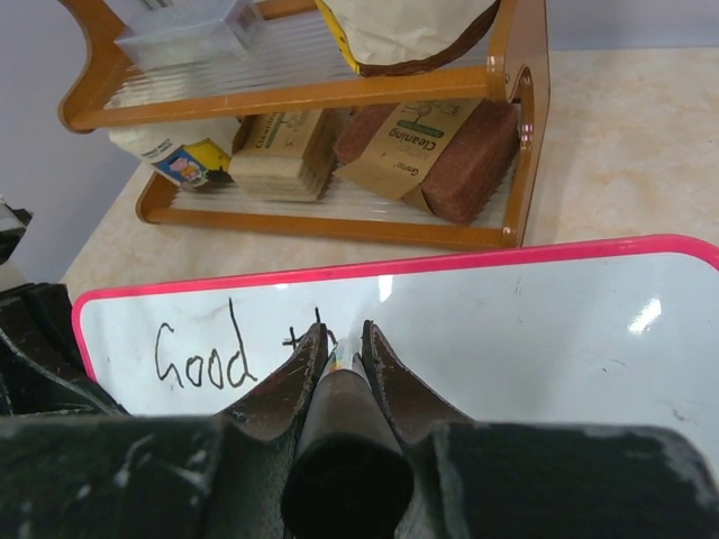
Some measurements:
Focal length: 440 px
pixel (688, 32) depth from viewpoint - 0.411 m
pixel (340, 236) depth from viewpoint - 0.450 m
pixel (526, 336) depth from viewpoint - 0.176 m
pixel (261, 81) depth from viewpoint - 0.383 m
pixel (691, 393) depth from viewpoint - 0.158 m
